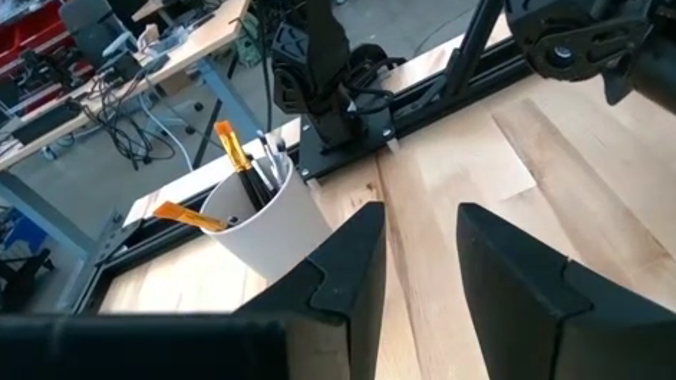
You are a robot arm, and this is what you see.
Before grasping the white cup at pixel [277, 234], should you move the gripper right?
Nope
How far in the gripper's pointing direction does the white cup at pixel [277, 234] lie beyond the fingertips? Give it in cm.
Approximately 21.0 cm
